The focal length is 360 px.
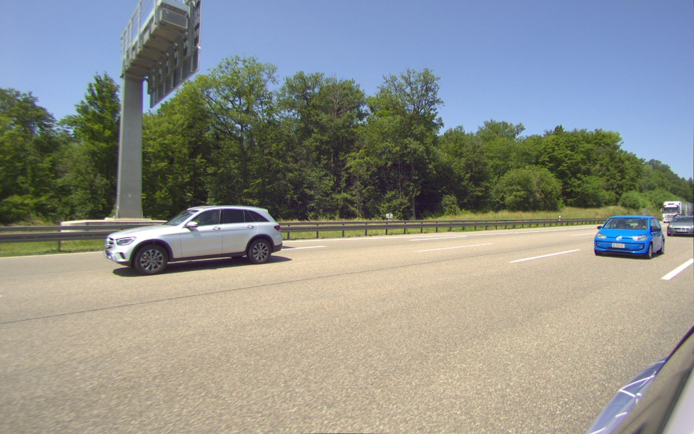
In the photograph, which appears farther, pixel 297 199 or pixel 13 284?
pixel 297 199

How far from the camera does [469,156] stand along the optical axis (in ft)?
207

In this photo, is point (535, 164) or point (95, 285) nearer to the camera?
point (95, 285)

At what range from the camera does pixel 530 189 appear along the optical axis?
244 feet

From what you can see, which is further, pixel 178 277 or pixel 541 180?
pixel 541 180

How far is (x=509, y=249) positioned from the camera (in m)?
14.6

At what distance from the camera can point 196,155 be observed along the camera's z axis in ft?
219

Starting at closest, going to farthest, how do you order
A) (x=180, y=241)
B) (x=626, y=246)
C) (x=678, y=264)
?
(x=180, y=241) → (x=678, y=264) → (x=626, y=246)

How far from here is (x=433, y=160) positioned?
2449 inches

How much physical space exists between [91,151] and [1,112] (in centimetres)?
1069

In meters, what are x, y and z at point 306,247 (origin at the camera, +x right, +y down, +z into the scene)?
(-1.53, 1.40, 15.27)

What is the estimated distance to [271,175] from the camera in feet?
189

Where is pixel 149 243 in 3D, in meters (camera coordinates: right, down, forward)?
(-4.71, 0.72, 8.79)

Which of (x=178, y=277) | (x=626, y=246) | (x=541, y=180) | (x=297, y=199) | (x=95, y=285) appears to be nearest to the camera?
(x=95, y=285)

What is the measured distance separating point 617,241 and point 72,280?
53.9 ft

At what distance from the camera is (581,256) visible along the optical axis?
12304 mm

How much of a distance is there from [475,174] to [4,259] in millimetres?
68612

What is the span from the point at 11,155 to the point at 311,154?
36.8 m

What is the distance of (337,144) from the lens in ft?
201

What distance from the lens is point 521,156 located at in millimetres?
79940

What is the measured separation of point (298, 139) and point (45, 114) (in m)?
32.1

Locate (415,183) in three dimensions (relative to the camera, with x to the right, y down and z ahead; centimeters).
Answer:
(1168, -455, 5698)

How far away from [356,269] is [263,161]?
4392cm
